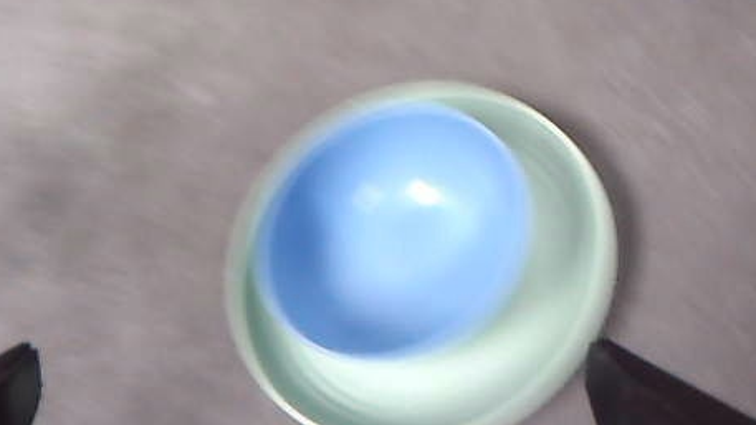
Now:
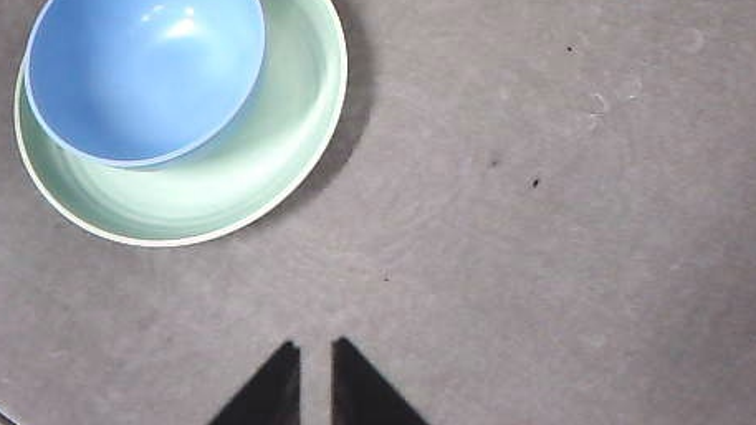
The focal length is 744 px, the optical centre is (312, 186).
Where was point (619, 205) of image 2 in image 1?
[707, 227]
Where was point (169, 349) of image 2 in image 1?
out of view
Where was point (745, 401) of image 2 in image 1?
out of view
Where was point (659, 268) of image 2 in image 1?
out of view
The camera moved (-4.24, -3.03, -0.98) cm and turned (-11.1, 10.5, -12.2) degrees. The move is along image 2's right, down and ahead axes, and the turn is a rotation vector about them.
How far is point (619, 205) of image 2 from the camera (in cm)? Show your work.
In image 1: (707, 227)
Lens distortion: small
With the camera's turn undone = (707, 227) rotated by (11.1, -10.5, 12.2) degrees = (545, 148)
Parallax in x = 545 - 619 = -74 px
Pixels from centre = 545 - 312 = 233 px
Depth = (focal length * move right - pixels from centre * move ahead) / parallax = (744 * (-4.24) - 233 * (-0.98)) / (-74) = (-3154.56 - (-228.34)) / (-74) = -2926.22 / (-74) = 39.5 cm
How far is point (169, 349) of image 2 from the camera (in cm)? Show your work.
In image 1: out of view, so can't triangulate
Estimated depth ≈ 41.2 cm
